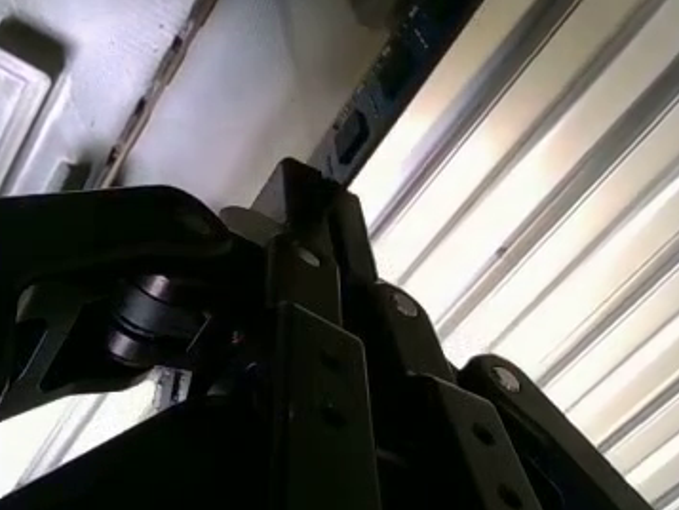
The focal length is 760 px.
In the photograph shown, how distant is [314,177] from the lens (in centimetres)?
15.1

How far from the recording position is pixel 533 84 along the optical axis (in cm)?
19.6

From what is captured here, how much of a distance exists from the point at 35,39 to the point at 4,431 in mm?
142

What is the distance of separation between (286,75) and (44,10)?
5.9 cm

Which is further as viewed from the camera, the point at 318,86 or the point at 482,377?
the point at 318,86

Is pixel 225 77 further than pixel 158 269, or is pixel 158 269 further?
pixel 225 77

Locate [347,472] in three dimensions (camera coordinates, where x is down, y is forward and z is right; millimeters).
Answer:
(21, 74, 1)

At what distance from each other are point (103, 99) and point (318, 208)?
0.076m

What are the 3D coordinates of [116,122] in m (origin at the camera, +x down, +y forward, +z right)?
(-0.034, 0.186, -0.057)

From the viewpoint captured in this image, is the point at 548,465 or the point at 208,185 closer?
the point at 548,465

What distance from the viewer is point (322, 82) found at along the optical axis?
0.186 m

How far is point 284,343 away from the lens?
9.0 cm

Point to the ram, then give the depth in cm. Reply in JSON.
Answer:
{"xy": [419, 33], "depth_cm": 14.5}

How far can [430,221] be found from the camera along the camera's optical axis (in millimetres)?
215

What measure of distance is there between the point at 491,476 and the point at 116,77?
0.137m

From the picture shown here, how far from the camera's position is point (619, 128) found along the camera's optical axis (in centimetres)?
20.4

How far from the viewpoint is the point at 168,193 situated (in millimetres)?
113

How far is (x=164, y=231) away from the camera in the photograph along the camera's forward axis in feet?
0.345
